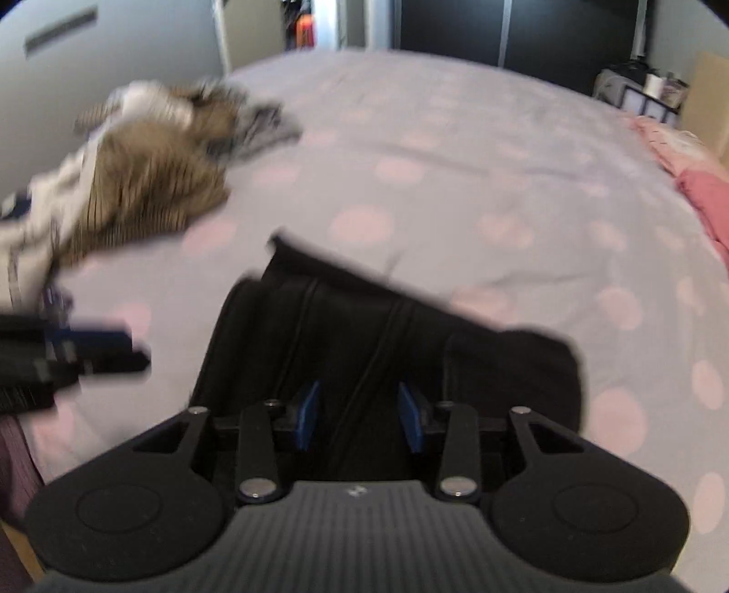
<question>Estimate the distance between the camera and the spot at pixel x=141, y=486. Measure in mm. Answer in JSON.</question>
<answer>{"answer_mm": 49}</answer>
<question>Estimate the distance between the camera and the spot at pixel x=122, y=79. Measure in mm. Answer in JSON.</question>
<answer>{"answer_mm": 1126}</answer>
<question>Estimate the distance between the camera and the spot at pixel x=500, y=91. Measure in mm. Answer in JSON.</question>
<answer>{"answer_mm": 857}</answer>
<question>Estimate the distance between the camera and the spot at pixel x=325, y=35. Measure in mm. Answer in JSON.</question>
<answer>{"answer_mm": 2745}</answer>
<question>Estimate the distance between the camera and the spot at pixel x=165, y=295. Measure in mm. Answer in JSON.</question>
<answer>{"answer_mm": 337}</answer>
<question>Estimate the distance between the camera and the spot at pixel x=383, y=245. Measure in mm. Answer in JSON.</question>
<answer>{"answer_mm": 379}</answer>
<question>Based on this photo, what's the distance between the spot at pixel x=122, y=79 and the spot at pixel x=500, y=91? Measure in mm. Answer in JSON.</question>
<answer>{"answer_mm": 1750}</answer>
